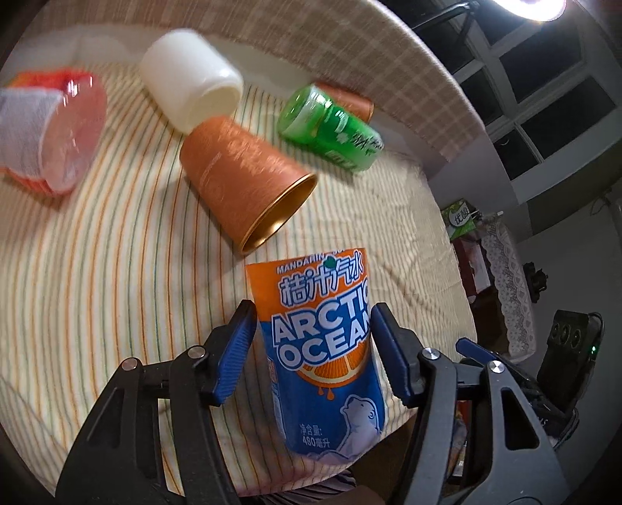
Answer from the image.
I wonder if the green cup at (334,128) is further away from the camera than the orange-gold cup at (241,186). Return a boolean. true
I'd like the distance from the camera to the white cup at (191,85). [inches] Roughly 5 in from the viewpoint.
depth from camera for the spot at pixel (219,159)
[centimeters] Roughly 13 cm.
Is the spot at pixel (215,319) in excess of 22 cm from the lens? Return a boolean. false
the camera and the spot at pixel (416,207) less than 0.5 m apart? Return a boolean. true
